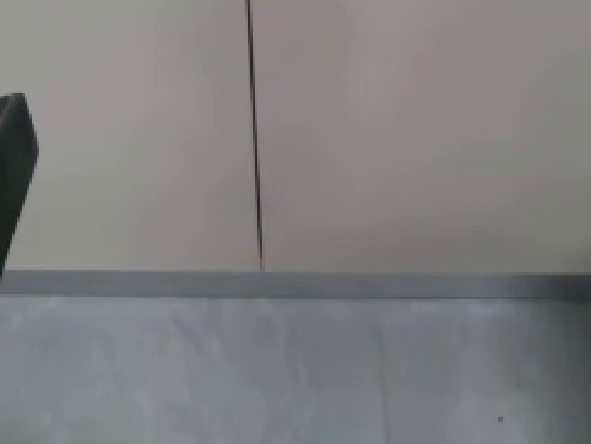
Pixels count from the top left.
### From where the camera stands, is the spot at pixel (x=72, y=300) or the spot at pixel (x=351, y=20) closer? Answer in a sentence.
It looks like the spot at pixel (x=351, y=20) is nearer.

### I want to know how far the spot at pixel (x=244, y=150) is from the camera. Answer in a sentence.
That's 65.9 centimetres.

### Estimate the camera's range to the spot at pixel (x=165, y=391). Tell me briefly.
Roughly 79.9 centimetres from the viewpoint.

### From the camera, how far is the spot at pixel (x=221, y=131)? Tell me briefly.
Estimated at 64.3 centimetres.

